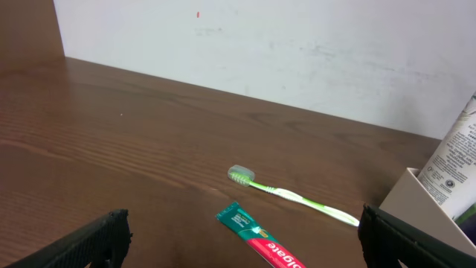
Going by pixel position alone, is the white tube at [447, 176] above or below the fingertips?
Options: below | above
above

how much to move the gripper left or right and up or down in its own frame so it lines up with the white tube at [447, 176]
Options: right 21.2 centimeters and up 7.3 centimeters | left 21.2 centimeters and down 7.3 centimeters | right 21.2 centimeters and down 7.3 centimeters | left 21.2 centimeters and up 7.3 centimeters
right 21.2 centimeters and down 7.3 centimeters

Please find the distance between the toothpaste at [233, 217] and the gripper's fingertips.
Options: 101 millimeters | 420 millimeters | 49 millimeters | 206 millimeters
206 millimeters

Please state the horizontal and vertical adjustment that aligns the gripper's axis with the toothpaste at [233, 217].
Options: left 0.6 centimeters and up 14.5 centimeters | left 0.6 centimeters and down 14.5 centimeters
left 0.6 centimeters and down 14.5 centimeters

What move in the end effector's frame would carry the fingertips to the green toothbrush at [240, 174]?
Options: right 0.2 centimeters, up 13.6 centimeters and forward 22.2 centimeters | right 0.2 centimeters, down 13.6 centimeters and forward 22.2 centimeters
right 0.2 centimeters, down 13.6 centimeters and forward 22.2 centimeters

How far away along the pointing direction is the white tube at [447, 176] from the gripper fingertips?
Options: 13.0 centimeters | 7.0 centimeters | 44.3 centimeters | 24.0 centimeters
13.0 centimeters

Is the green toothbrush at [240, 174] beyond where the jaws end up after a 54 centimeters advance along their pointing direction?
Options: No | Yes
No

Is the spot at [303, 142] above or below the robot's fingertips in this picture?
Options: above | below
above

